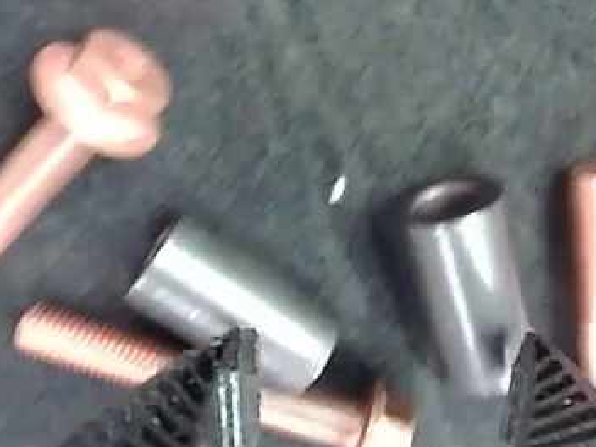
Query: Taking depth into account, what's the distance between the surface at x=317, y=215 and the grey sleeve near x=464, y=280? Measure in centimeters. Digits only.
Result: 3
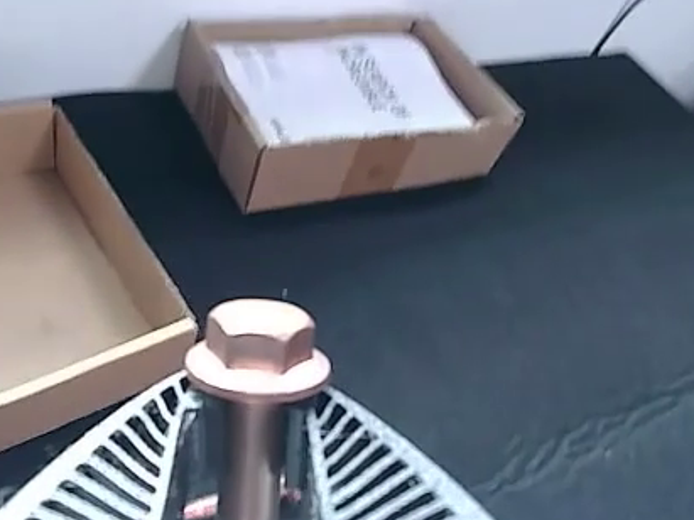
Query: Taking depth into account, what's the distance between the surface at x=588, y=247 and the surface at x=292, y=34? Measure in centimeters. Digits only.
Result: 23
